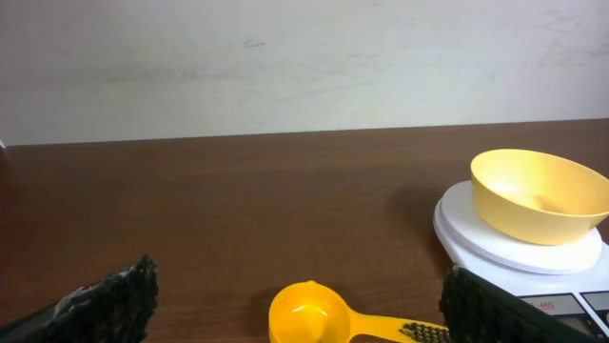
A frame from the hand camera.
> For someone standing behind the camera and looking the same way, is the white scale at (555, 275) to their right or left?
right
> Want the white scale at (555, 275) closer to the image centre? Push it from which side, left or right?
right
